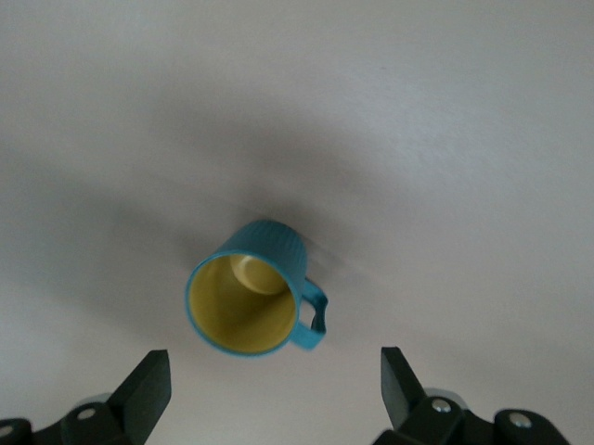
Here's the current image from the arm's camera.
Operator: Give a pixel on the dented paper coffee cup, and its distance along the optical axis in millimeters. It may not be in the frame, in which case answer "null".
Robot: null
Operator: I'd like the distance from the camera to the cup. No need to be exact. It may not be in the frame, in which case answer "null".
Robot: 326 millimetres
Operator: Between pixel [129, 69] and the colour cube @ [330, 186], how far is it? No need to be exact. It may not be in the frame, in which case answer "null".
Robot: null
